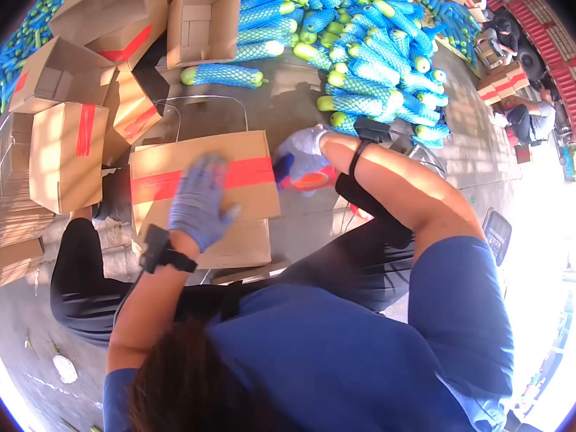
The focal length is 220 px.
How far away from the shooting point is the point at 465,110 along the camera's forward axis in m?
1.006

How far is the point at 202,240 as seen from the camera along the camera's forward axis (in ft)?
1.123

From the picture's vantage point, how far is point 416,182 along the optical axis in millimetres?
279

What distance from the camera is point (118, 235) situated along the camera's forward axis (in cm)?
60.0

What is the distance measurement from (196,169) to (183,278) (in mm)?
189

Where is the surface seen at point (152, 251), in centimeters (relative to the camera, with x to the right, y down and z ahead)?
(-19.5, 5.0, 27.2)

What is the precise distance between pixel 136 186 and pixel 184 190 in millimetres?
113

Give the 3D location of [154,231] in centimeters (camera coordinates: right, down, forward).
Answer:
(-19.3, 2.2, 27.9)

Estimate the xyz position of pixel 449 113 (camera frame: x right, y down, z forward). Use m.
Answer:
(0.978, -0.631, 0.967)

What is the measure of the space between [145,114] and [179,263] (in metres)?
0.546

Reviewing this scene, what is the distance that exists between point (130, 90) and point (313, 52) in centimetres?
69.6

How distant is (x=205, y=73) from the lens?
24.94 inches

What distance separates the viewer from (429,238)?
9.72 inches

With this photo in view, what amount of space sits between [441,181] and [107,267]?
0.964 m

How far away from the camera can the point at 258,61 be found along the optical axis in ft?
2.398

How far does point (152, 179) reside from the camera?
35.6 cm

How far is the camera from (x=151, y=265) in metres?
0.267
